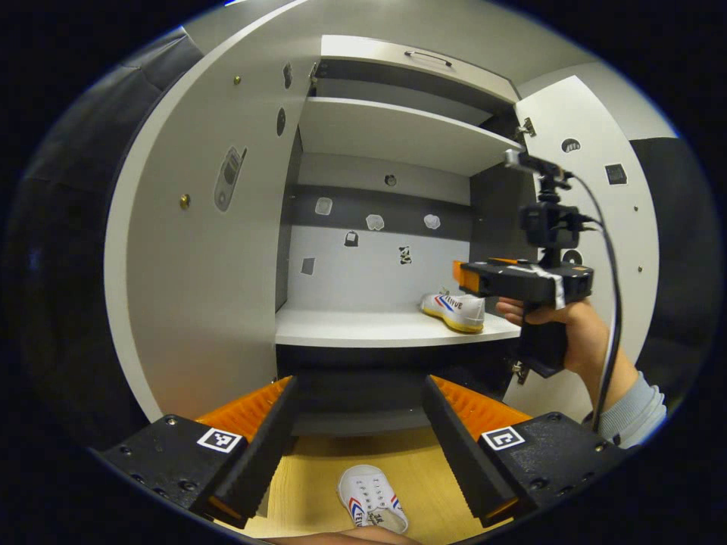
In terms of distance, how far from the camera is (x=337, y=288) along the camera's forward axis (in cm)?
57.1

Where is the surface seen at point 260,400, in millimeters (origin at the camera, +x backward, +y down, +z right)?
(-108, 80, -57)

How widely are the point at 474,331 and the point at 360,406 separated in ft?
0.835

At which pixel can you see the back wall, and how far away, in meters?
(366, 265), 0.576 meters

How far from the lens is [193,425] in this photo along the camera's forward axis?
60 mm

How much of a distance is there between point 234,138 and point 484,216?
0.586 metres

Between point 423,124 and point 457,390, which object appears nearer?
point 457,390

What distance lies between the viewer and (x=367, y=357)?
1.876ft

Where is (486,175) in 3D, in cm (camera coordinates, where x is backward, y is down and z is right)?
(-52.5, -28.8, 32.0)

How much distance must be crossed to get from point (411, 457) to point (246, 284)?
476 mm

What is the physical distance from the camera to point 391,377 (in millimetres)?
509

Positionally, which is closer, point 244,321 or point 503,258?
point 244,321

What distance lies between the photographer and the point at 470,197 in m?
0.604

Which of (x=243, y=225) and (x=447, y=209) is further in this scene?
(x=447, y=209)

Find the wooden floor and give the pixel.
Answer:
(420,469)

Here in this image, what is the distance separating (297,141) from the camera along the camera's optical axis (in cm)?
43.5

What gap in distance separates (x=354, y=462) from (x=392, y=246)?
55.1cm

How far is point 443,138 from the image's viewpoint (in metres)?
0.421

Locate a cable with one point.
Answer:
[617, 303]

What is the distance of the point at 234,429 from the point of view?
75mm
